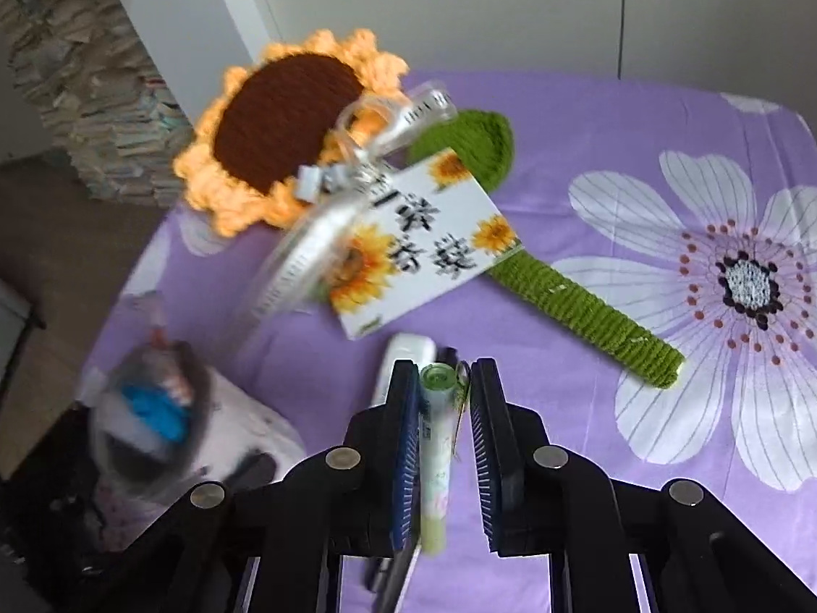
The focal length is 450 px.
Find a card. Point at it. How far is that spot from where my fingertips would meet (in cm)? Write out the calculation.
Where the fingertips would meet: at (446, 380), depth ≈ 12.9 cm
Card: at (435, 230), depth ≈ 25.7 cm
Ahead = object depth − fingertip depth = 25.7 − 12.9 = 12.8 cm
Right of the fingertips ≈ -0.5 cm
Down from the fingertips ≈ -5.2 cm
Distance = √(ahead² + right² + down²) = √(12.8² + (-0.5)² + (-5.2)²) = 13.8 cm
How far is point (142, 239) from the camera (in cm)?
114.3
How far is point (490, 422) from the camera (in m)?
0.089
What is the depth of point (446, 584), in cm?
17.1
